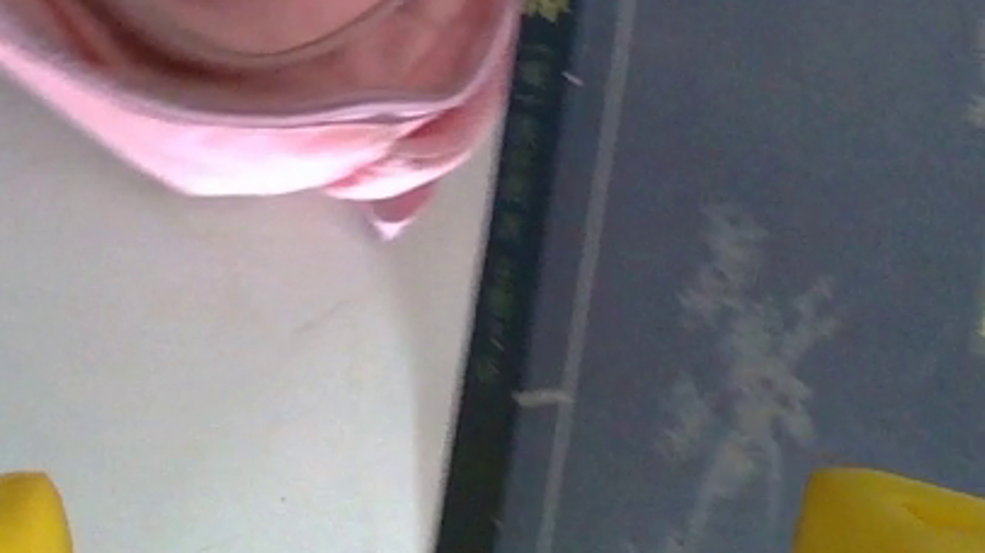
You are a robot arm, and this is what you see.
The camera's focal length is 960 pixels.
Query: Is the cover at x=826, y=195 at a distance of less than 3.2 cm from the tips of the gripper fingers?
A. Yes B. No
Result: B
